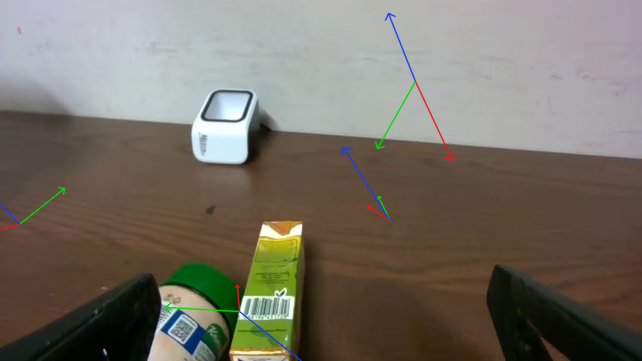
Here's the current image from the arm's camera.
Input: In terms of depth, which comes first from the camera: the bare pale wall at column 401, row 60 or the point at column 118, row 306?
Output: the point at column 118, row 306
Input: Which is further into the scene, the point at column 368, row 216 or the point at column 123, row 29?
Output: the point at column 123, row 29
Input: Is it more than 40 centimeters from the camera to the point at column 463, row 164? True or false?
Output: true
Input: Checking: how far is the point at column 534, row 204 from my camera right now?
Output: about 42.5 centimeters
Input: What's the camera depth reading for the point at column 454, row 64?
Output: about 51.0 centimeters
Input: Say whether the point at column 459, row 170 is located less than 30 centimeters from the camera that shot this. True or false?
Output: false
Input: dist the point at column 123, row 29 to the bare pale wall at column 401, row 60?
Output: about 49.2 centimeters
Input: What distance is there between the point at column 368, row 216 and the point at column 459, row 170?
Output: about 19.3 centimeters
